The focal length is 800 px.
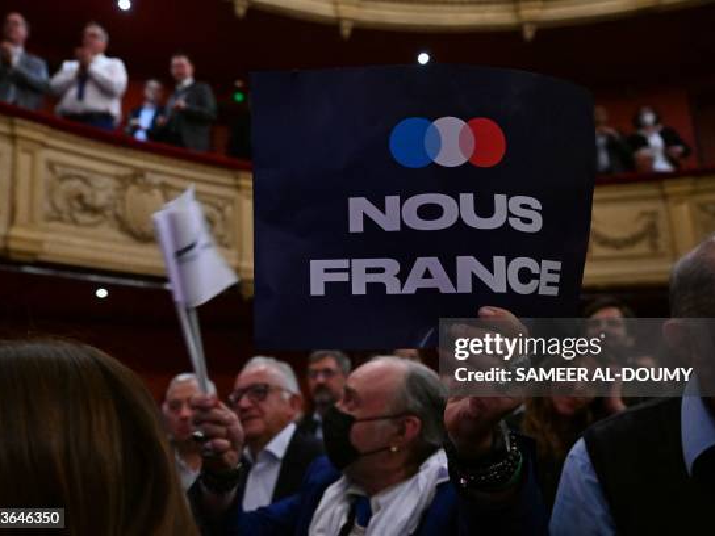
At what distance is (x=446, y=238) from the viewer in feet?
4.82

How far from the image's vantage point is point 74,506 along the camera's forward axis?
0.86 meters

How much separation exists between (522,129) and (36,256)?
5382 mm

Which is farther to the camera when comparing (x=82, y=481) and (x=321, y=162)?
(x=321, y=162)

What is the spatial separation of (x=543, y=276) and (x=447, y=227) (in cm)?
20

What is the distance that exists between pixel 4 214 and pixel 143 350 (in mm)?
2669

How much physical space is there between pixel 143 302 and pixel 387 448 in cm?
579

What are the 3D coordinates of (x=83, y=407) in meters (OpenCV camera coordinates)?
(-0.31, 0.16, 0.92)

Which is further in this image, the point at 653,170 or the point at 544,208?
the point at 653,170

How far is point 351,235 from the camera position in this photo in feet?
4.90

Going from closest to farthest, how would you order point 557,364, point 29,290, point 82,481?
point 82,481, point 557,364, point 29,290

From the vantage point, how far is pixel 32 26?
8980 mm

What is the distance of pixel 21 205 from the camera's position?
617 cm

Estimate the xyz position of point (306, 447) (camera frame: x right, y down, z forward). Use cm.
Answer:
(-22, 78, 350)

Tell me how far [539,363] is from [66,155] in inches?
236

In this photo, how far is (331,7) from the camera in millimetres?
9488

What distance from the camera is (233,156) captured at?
8.20 meters

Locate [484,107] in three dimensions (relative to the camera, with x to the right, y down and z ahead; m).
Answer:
(0.24, -0.30, 1.51)

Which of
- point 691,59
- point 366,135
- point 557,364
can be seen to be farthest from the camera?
point 691,59

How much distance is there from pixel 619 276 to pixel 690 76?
4054 mm

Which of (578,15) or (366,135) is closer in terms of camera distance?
(366,135)

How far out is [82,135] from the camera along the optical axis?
21.8 feet

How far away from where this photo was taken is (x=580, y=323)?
1277 mm
